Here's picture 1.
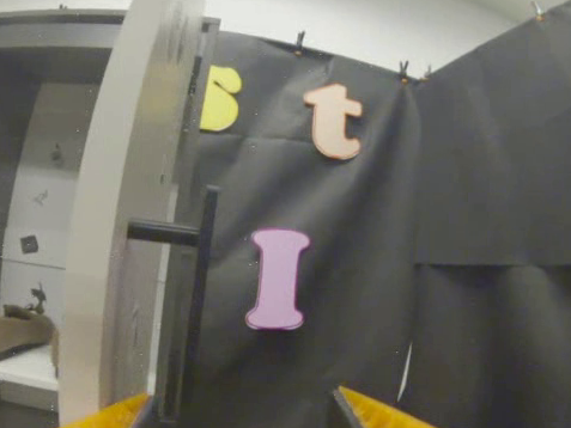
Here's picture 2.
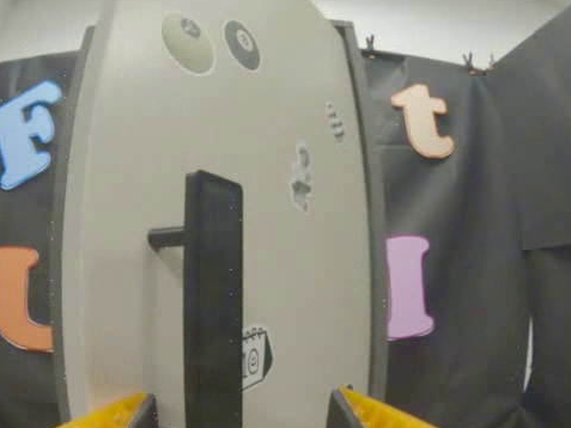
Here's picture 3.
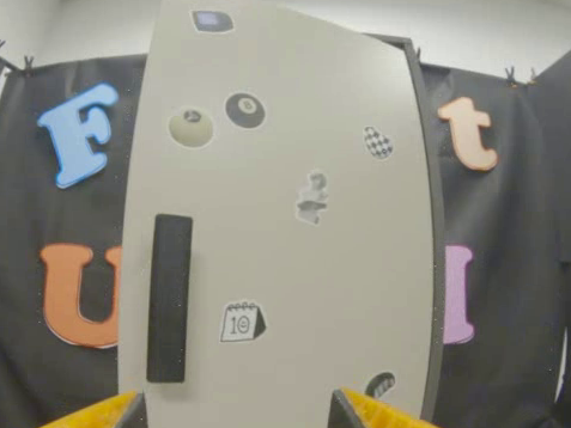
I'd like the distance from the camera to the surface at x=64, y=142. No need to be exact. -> 988 mm.
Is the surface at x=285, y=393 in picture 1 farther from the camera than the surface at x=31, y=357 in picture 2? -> Yep.
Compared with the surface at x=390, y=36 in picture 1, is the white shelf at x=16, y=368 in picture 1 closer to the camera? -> Yep.
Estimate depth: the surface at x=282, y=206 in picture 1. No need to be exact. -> 1096 mm.
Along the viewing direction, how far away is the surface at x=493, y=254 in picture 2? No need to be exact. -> 1030 mm.
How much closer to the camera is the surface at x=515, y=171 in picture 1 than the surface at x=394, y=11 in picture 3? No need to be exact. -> 853 mm.
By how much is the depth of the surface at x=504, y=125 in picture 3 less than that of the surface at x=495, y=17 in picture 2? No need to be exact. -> 596 mm.
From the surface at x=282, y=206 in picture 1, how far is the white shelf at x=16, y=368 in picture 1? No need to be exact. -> 827 mm.
